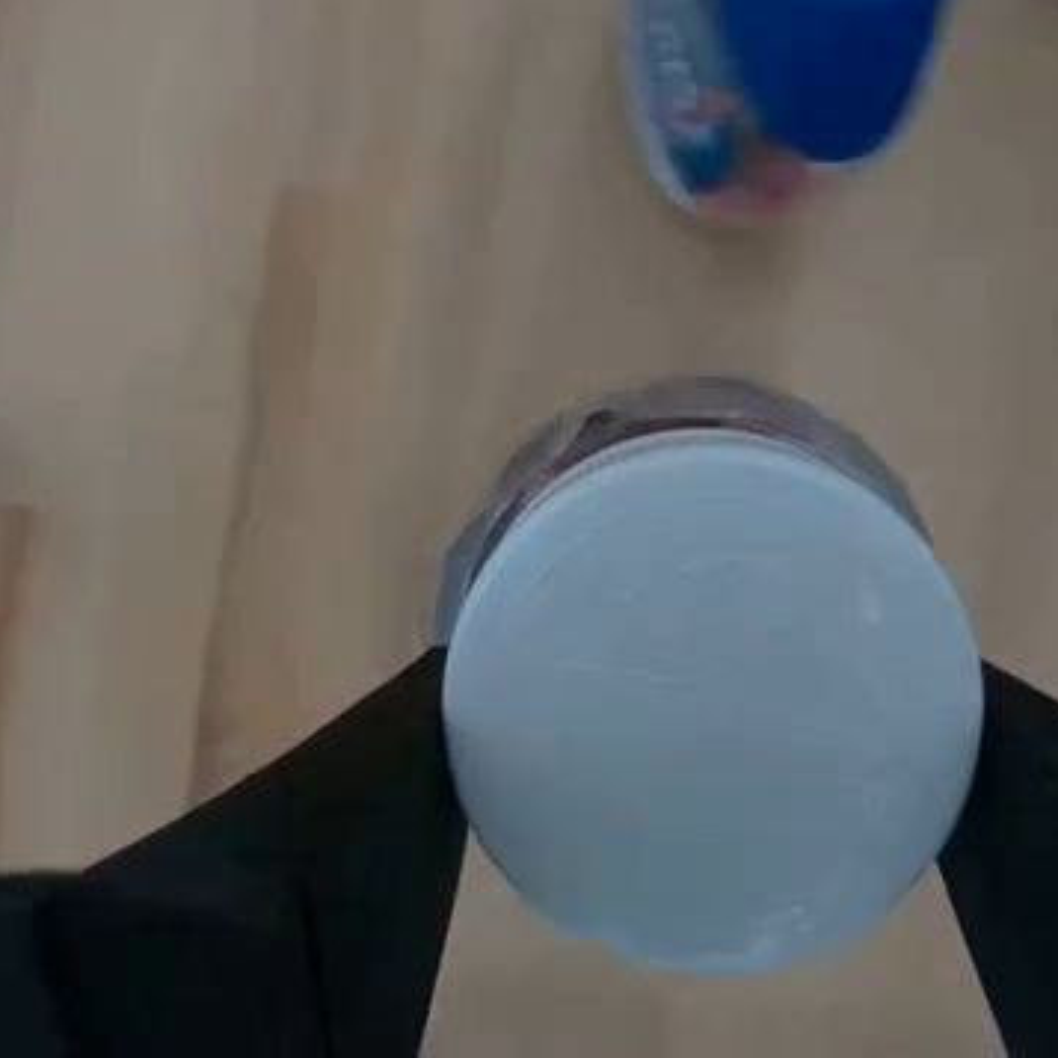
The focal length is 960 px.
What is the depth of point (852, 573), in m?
0.084
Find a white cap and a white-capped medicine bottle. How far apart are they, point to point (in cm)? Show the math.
White cap: at (514, 733), depth ~ 8.6 cm
White-capped medicine bottle: at (712, 712), depth ~ 8.5 cm
Offset across the image ~ 1.8 cm
Depth offset = 8.6 - 8.5 = 0.1 cm
Distance = sqrt(offset across the image**2 + depth offset**2) = sqrt(1.8**2 + 0.1**2) = 1.8 cm
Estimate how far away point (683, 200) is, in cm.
23.4
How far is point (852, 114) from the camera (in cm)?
16.5
